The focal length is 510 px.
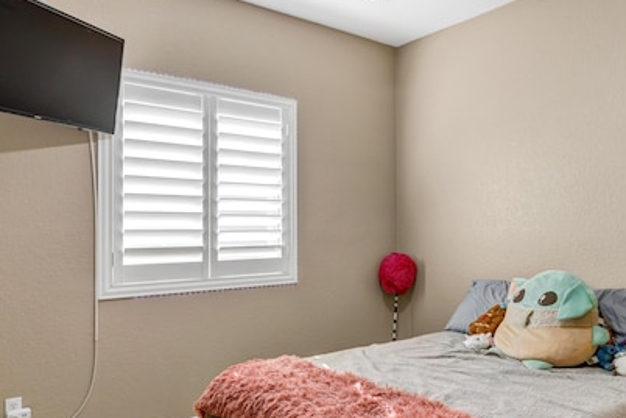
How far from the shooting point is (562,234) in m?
3.05

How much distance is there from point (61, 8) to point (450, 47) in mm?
2552

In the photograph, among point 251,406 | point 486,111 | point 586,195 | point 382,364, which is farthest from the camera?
point 486,111

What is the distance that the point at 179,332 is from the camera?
3123mm

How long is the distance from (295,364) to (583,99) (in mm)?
2252

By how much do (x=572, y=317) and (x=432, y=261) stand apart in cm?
151

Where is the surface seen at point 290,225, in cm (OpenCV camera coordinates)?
(-15, 12, 360)

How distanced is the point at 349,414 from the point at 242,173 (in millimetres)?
1920

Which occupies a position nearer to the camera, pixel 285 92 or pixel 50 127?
pixel 50 127

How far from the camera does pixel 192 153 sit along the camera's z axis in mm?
3154

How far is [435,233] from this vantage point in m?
3.88

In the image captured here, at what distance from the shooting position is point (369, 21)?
147 inches

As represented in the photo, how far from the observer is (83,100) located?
2.61 metres

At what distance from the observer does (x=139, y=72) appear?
300cm

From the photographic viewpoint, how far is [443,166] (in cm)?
383

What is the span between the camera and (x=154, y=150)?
303cm

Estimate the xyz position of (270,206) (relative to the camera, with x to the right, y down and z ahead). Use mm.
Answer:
(-286, -13, 3498)

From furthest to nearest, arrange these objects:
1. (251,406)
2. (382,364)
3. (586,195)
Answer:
(586,195), (382,364), (251,406)

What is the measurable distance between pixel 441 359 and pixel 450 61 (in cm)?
224

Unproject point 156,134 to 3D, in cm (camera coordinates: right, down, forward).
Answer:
(-91, -43, 304)

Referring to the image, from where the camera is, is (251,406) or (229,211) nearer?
(251,406)

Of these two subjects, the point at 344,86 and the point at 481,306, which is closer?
the point at 481,306

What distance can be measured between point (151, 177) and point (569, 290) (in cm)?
235
